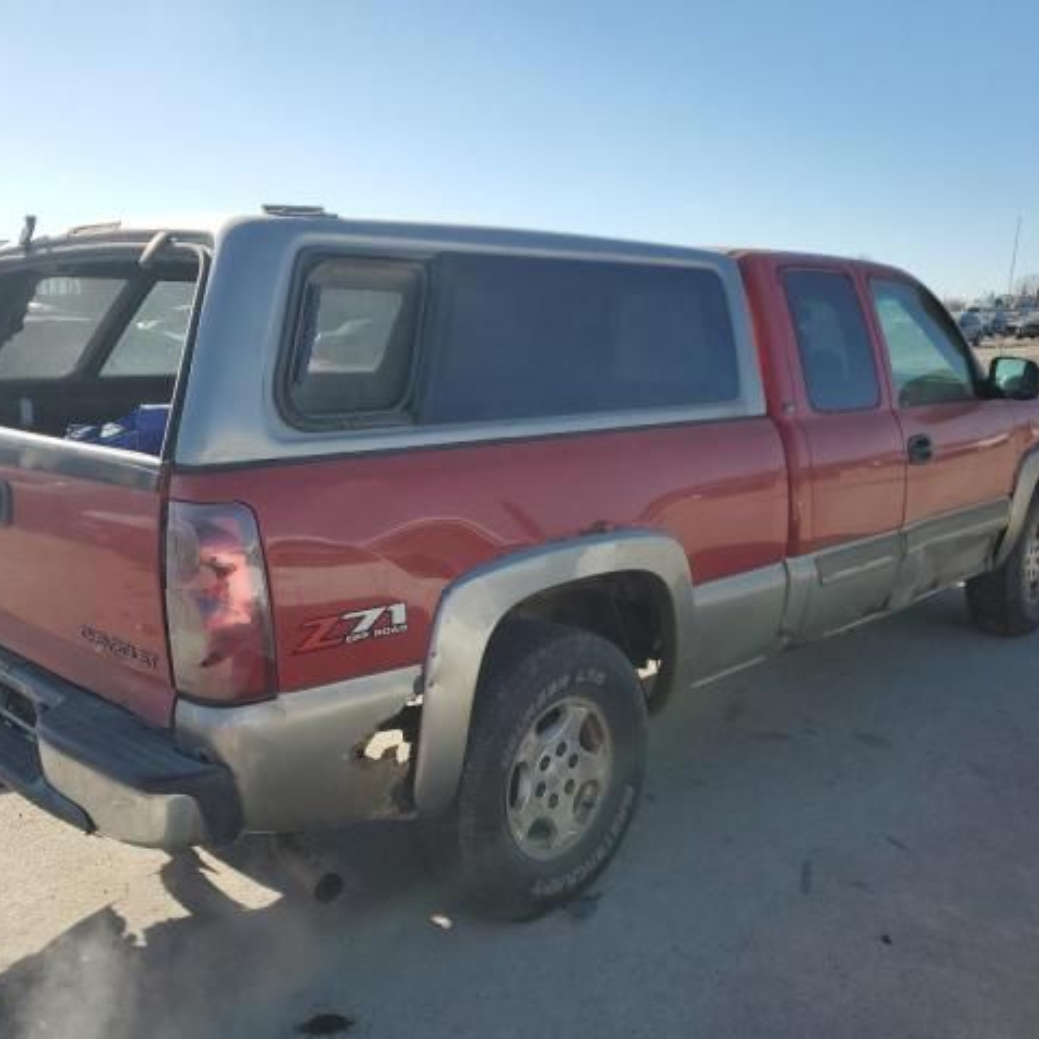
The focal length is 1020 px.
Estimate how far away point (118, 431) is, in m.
3.24
